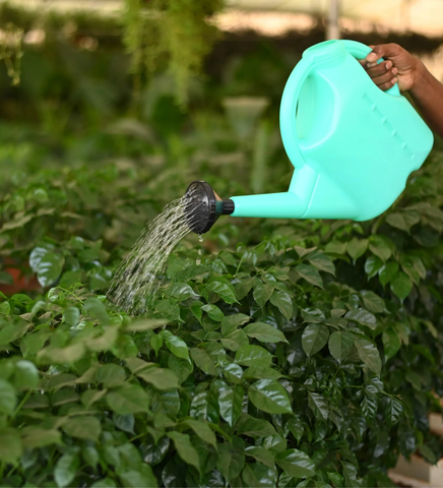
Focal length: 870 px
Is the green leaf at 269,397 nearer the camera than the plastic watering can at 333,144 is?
yes
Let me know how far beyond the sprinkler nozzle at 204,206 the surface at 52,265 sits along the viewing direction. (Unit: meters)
approximately 0.34 m
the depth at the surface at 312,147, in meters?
approximately 1.62 m
